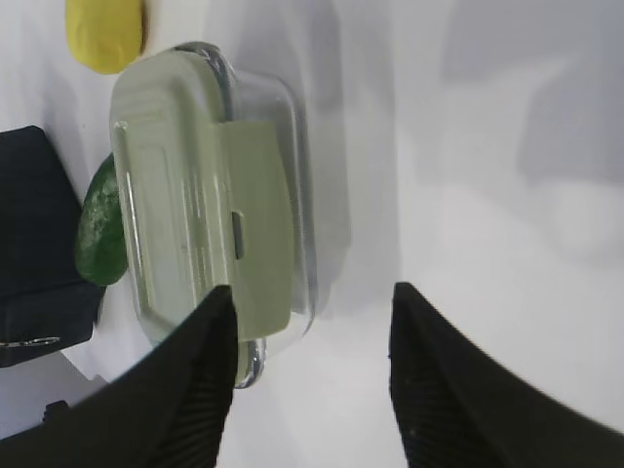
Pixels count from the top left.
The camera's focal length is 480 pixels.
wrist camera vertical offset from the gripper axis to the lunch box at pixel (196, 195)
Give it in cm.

0.7 up

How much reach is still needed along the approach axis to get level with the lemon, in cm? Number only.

22.2

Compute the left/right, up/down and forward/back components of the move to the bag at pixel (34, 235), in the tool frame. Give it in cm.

24.7 to the left; 12.5 down; 30.4 forward

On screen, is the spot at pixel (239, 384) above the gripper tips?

no

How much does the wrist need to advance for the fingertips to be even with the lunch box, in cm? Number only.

6.8

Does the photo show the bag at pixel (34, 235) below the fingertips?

no

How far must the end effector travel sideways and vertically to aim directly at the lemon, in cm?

12.1 to the left; 5.3 up

